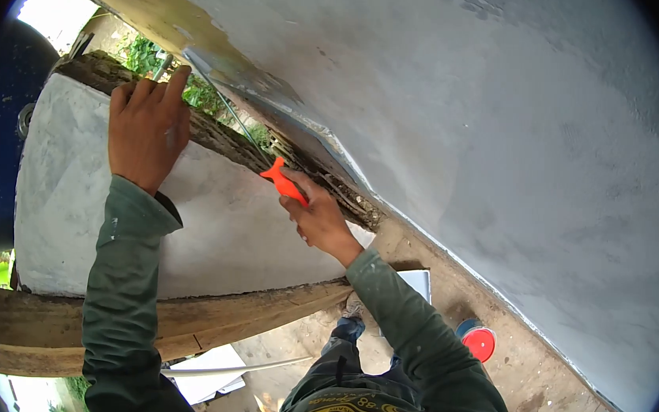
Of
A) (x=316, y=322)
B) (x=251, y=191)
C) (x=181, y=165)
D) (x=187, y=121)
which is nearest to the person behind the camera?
(x=187, y=121)

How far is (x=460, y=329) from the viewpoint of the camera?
97.2 cm

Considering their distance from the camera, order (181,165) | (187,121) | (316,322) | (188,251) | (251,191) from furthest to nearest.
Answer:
(316,322)
(251,191)
(188,251)
(181,165)
(187,121)

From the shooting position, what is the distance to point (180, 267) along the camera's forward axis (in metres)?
0.36

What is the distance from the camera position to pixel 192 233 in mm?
356

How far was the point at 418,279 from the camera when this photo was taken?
1100 millimetres

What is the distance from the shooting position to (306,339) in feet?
4.12

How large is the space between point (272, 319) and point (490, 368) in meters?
1.19

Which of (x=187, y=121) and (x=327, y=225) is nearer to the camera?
(x=187, y=121)

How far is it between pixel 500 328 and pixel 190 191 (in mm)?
1420

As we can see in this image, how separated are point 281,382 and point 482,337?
1.17 metres

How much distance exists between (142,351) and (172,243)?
7.09 inches

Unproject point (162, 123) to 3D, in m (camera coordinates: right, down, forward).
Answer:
(-0.165, -0.085, 0.191)

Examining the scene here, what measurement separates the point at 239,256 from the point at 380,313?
12.52 inches

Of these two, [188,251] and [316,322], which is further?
[316,322]

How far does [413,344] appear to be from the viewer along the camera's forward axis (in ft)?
0.91

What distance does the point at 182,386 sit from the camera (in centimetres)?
105.3

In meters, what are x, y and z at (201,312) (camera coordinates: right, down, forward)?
(-0.252, 0.206, 0.398)

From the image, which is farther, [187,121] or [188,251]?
[188,251]

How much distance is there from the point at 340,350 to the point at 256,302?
41.0cm

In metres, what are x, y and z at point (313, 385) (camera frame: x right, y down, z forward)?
(-0.041, 0.462, 0.506)

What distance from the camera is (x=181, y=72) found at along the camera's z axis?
0.20 metres

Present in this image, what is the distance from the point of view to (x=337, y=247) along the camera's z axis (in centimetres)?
33.2
